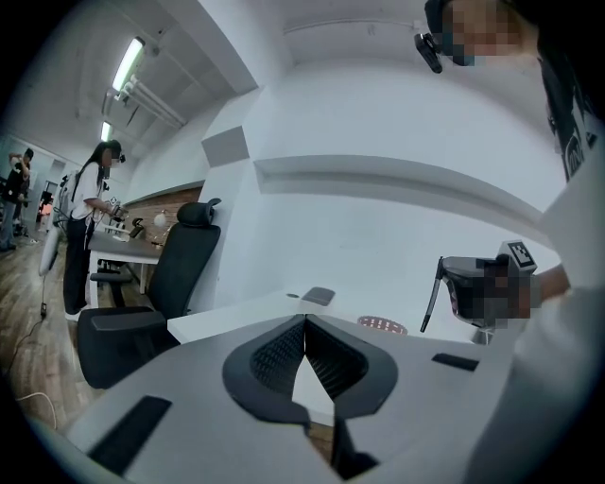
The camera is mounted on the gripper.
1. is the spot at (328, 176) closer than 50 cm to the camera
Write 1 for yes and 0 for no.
0
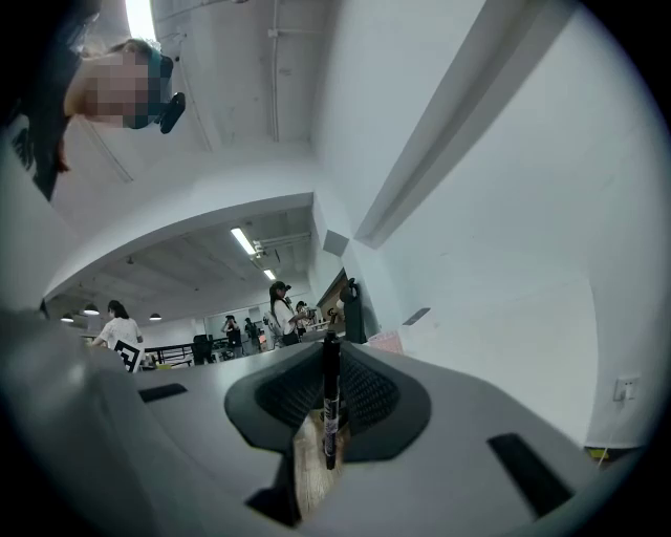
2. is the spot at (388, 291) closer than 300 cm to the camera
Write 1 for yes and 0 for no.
1
